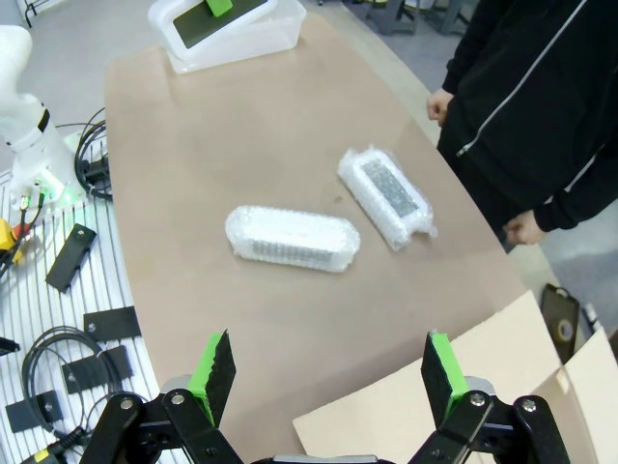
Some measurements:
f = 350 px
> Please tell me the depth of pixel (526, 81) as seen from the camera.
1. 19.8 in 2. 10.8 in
1. 19.8 in
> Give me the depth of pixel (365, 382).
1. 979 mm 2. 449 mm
2. 449 mm
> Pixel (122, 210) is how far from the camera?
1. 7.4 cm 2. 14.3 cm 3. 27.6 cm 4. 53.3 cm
4. 53.3 cm
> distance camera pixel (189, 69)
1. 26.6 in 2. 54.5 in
1. 26.6 in
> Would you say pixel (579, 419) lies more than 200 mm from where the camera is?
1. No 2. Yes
2. Yes
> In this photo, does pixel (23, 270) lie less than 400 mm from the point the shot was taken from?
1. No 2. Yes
1. No
